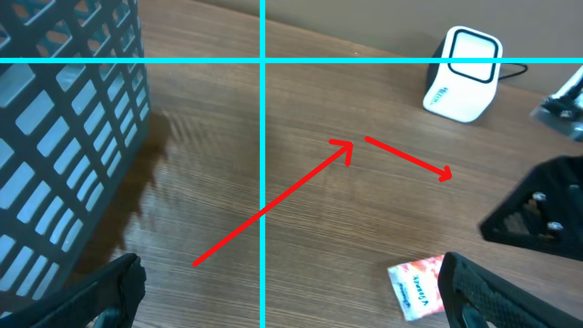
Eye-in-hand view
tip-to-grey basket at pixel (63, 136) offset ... Left: 15.0 cm, up: 0.4 cm, forward: 11.0 cm
